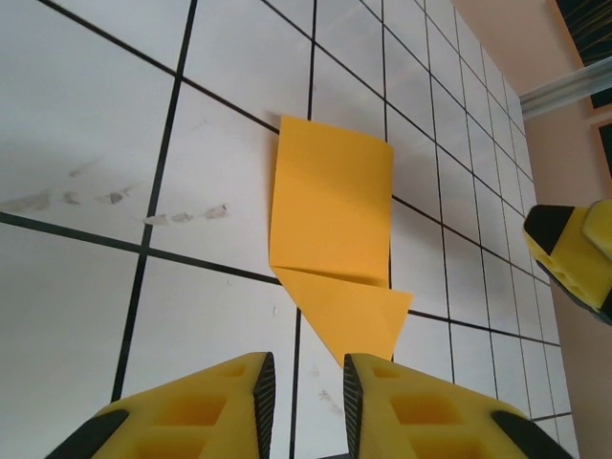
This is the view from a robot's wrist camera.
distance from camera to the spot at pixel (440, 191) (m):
0.41
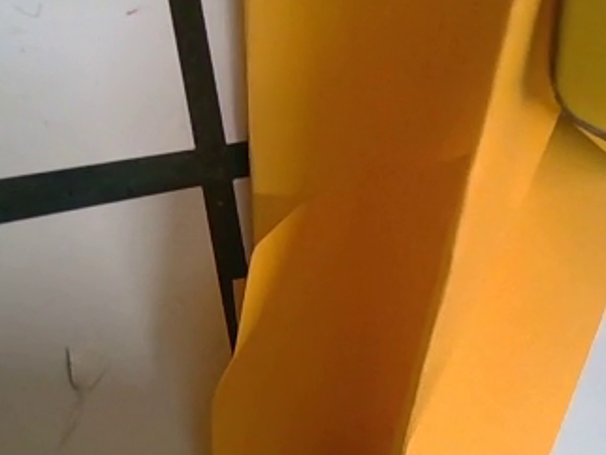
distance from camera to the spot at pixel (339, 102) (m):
0.09
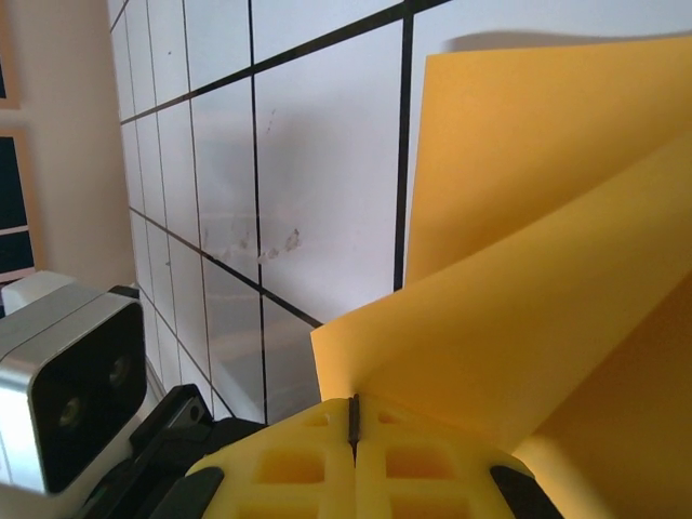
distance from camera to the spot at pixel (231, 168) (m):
0.22
